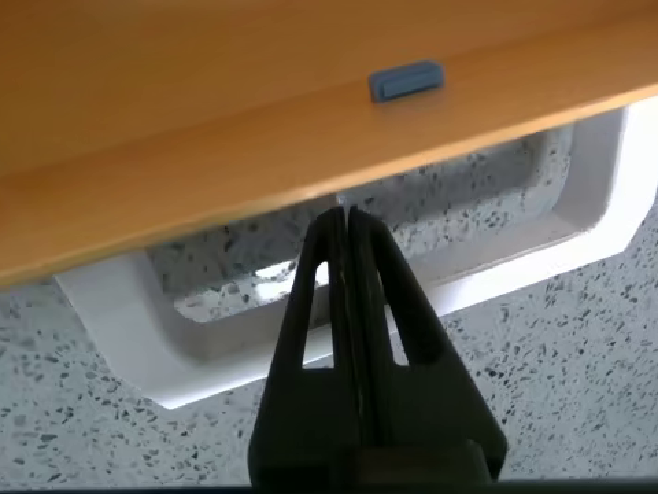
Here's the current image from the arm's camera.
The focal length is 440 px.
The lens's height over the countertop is 125mm.
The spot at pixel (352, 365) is 65mm above the countertop.
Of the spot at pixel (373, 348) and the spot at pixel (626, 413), the spot at pixel (373, 348) is higher.
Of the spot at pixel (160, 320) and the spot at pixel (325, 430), the spot at pixel (325, 430) is higher.
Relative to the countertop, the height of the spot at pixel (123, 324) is 21mm.
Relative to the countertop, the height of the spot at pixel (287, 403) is 69mm.
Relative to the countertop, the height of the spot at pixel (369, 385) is 69mm.
